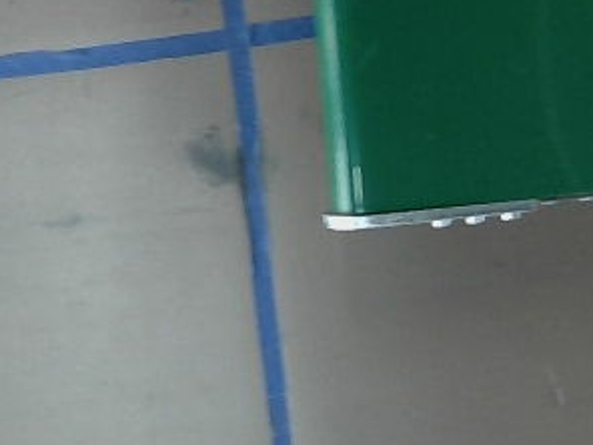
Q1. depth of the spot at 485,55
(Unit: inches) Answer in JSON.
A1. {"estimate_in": 14.4}

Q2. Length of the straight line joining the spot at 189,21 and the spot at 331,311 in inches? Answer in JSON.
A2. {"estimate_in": 6.1}

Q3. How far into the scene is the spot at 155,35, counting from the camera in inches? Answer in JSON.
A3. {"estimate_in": 16.5}

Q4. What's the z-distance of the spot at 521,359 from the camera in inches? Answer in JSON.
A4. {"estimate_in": 18.5}

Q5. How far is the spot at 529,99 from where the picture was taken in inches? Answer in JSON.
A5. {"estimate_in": 14.6}

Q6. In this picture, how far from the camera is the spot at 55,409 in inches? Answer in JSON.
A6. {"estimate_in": 17.6}

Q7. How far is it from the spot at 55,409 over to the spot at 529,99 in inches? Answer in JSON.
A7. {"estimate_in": 10.4}

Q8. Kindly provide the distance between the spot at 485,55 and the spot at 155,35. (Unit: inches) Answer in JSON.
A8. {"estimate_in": 5.9}

